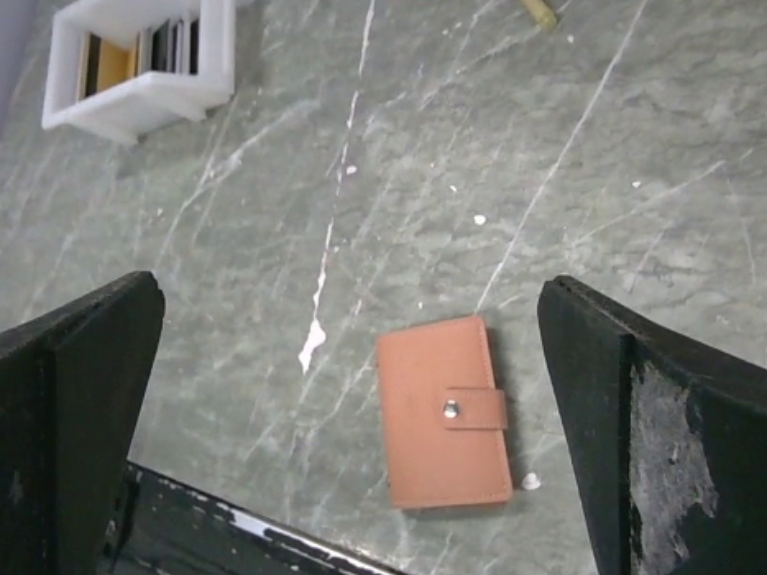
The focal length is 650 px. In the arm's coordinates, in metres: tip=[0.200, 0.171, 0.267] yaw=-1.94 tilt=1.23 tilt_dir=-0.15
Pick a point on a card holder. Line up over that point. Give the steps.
Card holder: pixel (444, 404)
Where the gripper would land: (614, 353)
Offset right in the image ≈ -0.095 m
Offset up in the image ≈ -0.028 m
Image right, in the arm's axes = (cos(yaw), sin(yaw)) = (cos(-1.94), sin(-1.94)) = (-0.361, -0.933)
Image up, in the arm's axes = (-sin(yaw), cos(yaw)) = (0.933, -0.361)
Move = offset right × image right + offset up × image up = -0.095 × (-0.361, -0.933) + (-0.028) × (0.933, -0.361) = (0.008, 0.099) m
New position = tip + move = (0.200, 0.171) + (0.008, 0.099) = (0.208, 0.270) m
Length of the move = √(0.008² + 0.099²) = 0.099 m
Lined up before the move (within 0.02 m)? 0.099 ≥ 0.02, so no
